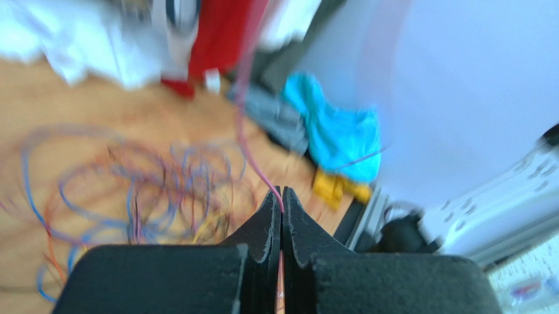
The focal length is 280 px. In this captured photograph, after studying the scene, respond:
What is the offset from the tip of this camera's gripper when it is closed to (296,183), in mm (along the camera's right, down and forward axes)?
(28, 30, 428)

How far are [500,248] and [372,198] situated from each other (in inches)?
12.53

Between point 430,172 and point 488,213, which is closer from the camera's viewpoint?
point 488,213

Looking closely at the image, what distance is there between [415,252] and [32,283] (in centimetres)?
44.8

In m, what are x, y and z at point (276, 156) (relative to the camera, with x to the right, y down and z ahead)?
(-0.014, -0.007, 0.600)

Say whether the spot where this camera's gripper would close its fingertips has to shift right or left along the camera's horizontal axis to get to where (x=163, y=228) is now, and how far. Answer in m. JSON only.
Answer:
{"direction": "left", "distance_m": 0.147}

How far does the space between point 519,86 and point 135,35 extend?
75.2 cm

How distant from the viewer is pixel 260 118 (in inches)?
24.82

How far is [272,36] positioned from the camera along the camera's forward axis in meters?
0.399

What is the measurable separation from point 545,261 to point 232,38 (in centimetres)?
222.7

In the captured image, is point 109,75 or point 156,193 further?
point 109,75

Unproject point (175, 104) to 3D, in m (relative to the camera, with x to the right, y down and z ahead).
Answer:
(-0.197, -0.102, 0.516)

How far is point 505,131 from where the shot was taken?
0.610 m

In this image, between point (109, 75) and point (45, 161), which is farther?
point (109, 75)

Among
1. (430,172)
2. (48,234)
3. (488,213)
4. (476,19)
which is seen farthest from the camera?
(430,172)

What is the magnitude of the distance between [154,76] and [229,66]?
0.618 ft

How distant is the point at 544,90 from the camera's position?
0.558m

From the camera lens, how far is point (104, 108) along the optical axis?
415mm

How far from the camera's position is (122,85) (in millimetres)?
465

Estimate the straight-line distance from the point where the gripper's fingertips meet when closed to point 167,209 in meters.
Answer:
0.270

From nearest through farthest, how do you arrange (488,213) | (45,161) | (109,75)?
(45,161)
(488,213)
(109,75)

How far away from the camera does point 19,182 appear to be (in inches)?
11.43

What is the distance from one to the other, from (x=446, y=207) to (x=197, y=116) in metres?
0.447

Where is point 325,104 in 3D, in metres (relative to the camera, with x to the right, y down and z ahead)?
(0.097, -0.128, 0.652)

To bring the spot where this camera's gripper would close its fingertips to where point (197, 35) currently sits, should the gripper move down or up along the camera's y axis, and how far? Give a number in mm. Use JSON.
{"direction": "up", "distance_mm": 183}

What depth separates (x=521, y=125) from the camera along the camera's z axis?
59.3 centimetres

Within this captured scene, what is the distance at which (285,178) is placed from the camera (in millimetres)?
568
